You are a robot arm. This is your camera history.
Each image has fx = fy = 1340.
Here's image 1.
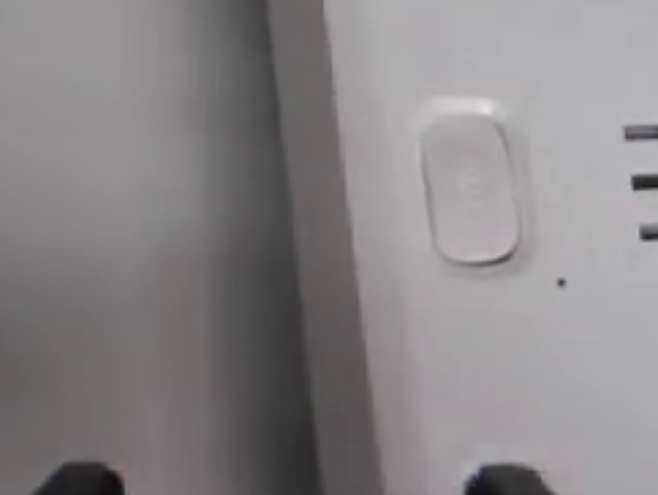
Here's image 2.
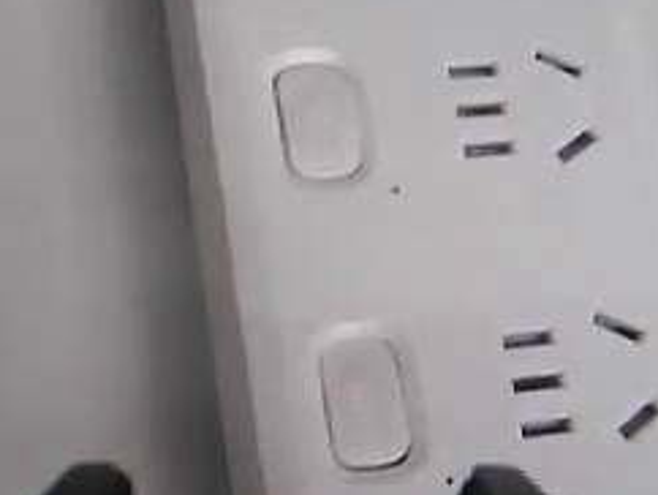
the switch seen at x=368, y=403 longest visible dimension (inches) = 0.7
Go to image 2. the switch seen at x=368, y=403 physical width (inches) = 0.4
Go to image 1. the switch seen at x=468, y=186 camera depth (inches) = 6.3
